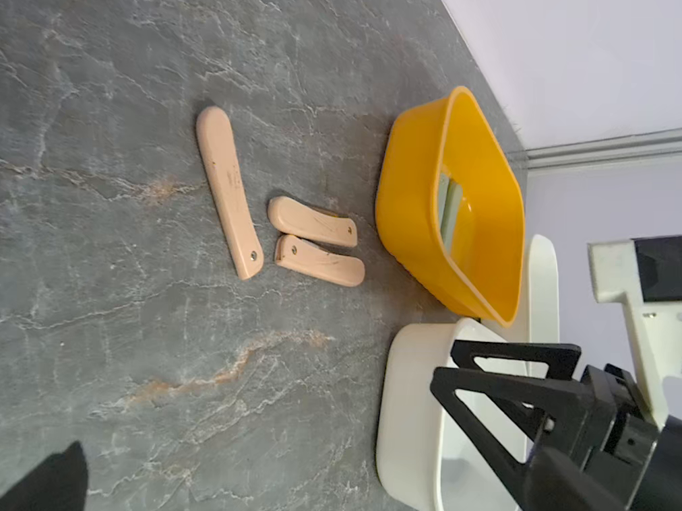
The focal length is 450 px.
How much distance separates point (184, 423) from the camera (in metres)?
0.253

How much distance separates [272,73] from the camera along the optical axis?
31.1 cm

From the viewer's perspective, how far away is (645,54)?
65.6 centimetres

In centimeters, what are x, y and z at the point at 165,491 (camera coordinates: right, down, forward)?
(-9.6, 11.9, 24.4)

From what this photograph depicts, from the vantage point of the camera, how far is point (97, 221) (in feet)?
0.688

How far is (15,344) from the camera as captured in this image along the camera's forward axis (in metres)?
0.182

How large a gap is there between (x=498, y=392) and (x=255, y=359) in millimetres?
145

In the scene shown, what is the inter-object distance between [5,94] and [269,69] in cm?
17.2

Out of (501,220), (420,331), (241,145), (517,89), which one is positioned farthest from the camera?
(517,89)

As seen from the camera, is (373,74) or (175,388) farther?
(373,74)

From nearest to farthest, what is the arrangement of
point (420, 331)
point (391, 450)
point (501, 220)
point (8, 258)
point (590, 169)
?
1. point (8, 258)
2. point (391, 450)
3. point (420, 331)
4. point (501, 220)
5. point (590, 169)

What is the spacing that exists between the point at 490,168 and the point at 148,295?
1.364ft

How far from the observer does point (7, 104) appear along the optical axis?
17.6cm

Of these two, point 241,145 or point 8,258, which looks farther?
point 241,145

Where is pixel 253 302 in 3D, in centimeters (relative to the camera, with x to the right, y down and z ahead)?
(-5.9, 2.8, 29.7)

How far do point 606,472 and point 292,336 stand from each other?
188 mm

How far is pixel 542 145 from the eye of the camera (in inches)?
34.95

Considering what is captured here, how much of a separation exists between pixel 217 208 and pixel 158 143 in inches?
2.03

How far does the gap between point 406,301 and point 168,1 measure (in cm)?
33.0

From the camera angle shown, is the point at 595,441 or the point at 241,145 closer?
the point at 595,441

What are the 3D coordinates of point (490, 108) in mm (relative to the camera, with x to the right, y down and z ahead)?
(218, -207, 690)

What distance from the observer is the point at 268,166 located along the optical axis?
0.308 meters

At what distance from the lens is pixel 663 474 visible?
9.33 inches
